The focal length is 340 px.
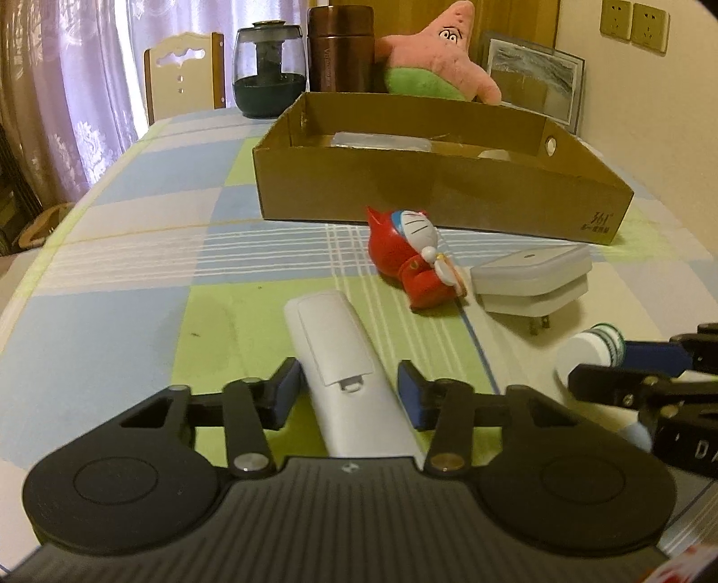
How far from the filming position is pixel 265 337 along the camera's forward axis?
0.603 feet

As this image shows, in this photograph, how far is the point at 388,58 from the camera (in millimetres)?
475

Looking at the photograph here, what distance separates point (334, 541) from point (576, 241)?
0.316 meters

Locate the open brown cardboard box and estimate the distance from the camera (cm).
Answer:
(448, 197), 24.2 cm

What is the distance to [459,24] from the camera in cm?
43.2

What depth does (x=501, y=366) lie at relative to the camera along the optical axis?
17.0 cm

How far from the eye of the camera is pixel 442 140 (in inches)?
15.97

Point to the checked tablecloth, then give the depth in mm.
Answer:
(134, 268), 222 mm

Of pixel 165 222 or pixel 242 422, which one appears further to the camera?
pixel 165 222

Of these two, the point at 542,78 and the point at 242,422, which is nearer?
the point at 242,422

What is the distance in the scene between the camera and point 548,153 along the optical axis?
368 mm

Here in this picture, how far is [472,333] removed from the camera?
0.189m

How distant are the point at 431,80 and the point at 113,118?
4.762 feet

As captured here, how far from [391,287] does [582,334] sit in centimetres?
12.2

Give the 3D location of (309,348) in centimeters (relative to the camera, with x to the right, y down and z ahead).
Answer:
(-1.9, 3.0, 15.3)

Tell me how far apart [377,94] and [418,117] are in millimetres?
61

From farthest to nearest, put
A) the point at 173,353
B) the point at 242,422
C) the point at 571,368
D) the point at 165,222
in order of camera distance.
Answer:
the point at 165,222, the point at 173,353, the point at 571,368, the point at 242,422

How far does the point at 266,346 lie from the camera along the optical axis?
17.9 cm

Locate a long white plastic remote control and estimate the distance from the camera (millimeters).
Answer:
(340,372), 141 millimeters

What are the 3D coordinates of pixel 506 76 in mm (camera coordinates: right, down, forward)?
(305, -406, 508)
